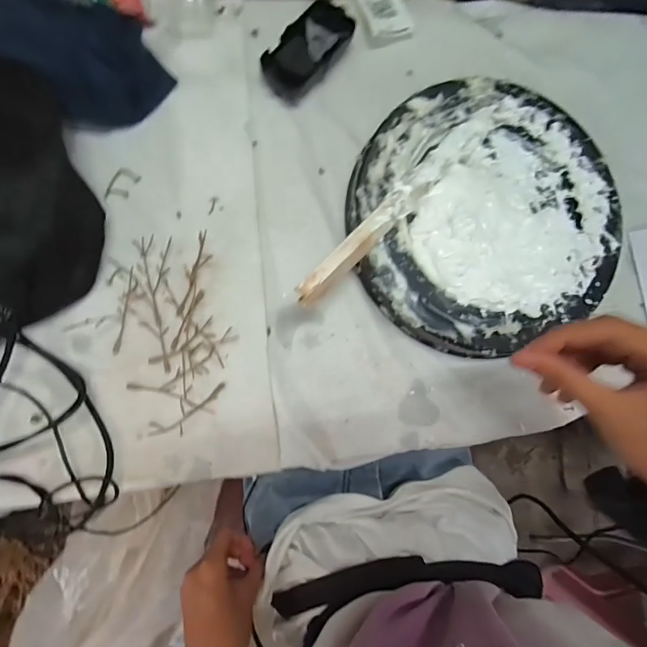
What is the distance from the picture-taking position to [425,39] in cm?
42.3

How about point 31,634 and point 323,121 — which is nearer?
point 323,121

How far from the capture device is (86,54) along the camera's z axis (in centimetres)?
34.6

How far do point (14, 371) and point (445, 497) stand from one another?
0.48m

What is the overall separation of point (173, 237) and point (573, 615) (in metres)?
0.50

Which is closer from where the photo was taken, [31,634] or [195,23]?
[195,23]

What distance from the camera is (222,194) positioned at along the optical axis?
1.255 ft

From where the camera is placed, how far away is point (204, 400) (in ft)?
1.18

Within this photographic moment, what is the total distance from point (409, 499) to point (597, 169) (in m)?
0.42

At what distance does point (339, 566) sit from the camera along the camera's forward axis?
40.2 centimetres

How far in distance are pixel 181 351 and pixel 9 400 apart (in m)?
0.15

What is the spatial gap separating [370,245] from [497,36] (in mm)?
339

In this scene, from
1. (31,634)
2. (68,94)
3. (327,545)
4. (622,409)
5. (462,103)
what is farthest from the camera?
(31,634)

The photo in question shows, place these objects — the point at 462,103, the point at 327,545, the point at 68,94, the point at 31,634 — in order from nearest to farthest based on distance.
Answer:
the point at 68,94 → the point at 462,103 → the point at 327,545 → the point at 31,634

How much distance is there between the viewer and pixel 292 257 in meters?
0.38

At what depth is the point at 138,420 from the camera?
0.35 m

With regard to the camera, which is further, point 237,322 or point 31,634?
point 31,634

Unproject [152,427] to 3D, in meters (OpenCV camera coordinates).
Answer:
(-0.160, 0.097, 0.354)

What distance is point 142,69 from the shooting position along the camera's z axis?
369 millimetres

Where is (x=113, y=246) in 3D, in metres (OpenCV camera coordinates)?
(-0.201, -0.074, 0.364)

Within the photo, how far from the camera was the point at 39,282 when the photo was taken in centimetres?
32.0

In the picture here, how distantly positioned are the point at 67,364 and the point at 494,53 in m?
0.56

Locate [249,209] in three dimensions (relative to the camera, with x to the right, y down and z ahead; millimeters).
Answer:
(-74, -115, 384)
